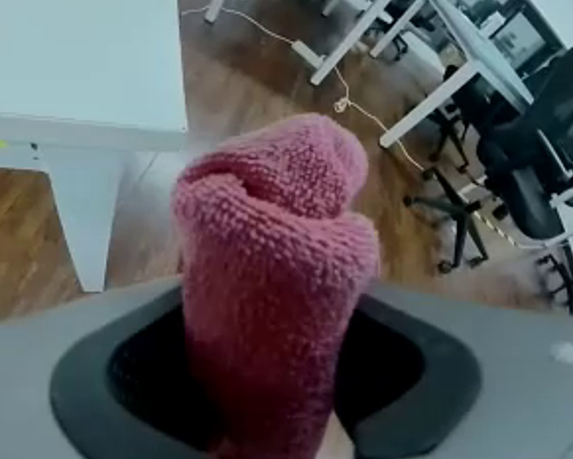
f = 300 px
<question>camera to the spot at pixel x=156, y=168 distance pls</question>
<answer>3.0 feet</answer>
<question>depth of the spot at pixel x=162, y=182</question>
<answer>3.0 feet</answer>
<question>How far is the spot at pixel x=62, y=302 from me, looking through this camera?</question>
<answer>2.2 feet</answer>
